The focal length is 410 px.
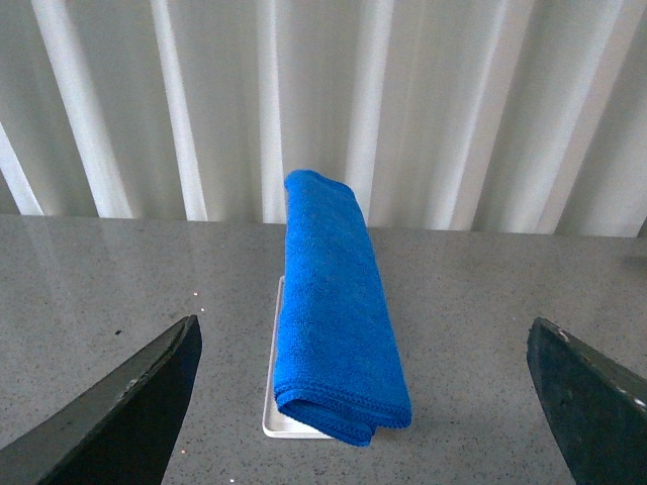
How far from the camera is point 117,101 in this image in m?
0.635

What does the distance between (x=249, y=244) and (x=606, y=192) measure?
63.9 cm

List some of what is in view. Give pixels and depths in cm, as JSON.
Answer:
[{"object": "pale curtain", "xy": [425, 111], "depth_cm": 64.7}, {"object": "towel", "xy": [339, 303], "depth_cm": 34.7}]

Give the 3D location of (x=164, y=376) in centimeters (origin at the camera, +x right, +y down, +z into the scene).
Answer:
(-3.2, 2.6, 8.0)

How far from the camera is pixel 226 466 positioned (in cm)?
34.5

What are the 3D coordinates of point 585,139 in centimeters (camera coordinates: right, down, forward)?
(41.5, -17.1, 63.1)

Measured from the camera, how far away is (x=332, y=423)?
0.933 feet

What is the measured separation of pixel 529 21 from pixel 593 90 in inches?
5.47

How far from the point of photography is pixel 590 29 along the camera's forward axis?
55.3 centimetres

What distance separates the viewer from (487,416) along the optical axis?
400 mm

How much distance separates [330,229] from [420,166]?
0.336 meters

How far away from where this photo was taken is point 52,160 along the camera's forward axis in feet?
2.307

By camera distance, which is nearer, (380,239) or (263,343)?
(263,343)

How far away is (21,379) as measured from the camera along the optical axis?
416 millimetres

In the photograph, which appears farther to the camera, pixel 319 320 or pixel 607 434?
pixel 319 320

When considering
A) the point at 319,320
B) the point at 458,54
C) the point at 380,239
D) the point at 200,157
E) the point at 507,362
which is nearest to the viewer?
the point at 319,320

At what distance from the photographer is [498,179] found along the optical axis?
0.716 m

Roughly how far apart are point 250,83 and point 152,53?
0.150m
